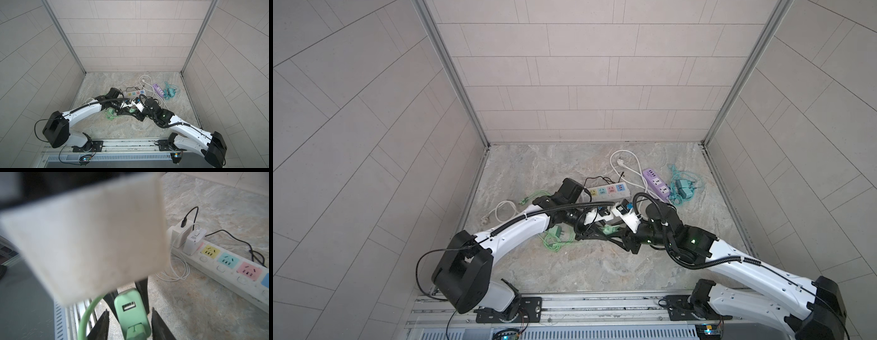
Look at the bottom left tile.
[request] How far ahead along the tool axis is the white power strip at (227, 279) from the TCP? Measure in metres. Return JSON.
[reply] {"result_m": 0.120}
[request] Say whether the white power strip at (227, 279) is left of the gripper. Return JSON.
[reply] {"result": false}
